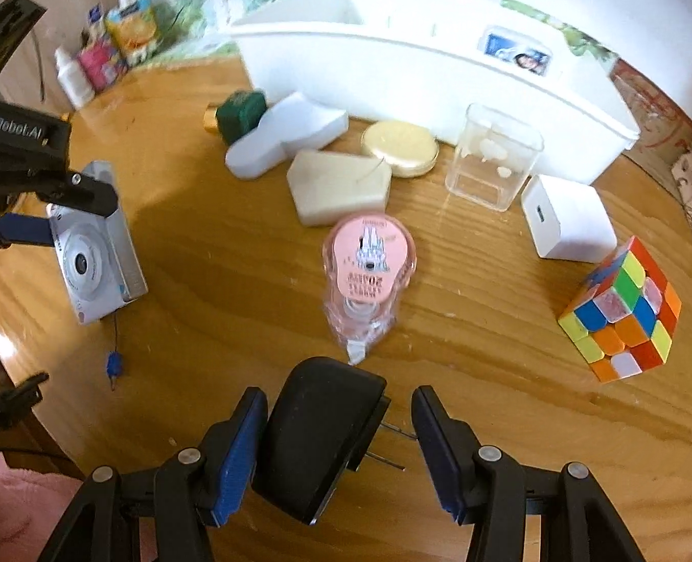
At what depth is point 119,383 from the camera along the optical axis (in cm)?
14.4

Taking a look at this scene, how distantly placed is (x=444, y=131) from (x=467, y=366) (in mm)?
171

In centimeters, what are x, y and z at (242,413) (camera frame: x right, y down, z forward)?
(-3.4, 4.3, 9.3)

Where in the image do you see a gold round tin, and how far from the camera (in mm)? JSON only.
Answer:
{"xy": [399, 147], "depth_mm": 198}

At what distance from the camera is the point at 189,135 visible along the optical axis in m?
0.239

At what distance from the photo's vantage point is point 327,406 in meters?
0.096

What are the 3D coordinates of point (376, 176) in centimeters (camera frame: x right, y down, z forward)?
(1.8, -6.0, 17.3)

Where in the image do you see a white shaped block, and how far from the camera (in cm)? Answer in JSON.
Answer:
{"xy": [284, 135], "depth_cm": 20.0}

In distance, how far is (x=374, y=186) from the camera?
17.0 cm

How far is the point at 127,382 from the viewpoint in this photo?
5.67 inches

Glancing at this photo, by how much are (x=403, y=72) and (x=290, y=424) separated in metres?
0.216

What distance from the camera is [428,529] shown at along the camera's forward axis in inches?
4.43

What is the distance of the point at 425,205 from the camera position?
194 millimetres

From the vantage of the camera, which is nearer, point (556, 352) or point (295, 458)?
point (295, 458)

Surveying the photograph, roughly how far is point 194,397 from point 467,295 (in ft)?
0.514

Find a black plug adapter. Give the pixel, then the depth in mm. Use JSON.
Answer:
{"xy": [320, 441], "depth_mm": 93}

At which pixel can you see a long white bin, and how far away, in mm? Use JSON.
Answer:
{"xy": [438, 68], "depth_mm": 166}

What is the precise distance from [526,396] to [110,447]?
23.8 cm

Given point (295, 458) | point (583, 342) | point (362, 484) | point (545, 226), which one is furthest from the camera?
point (545, 226)

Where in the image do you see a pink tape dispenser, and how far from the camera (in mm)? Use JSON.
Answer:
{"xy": [368, 267], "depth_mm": 147}

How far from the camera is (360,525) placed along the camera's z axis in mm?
115

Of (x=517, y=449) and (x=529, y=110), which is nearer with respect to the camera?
(x=517, y=449)

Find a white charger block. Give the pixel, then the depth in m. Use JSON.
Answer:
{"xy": [568, 223], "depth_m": 0.156}
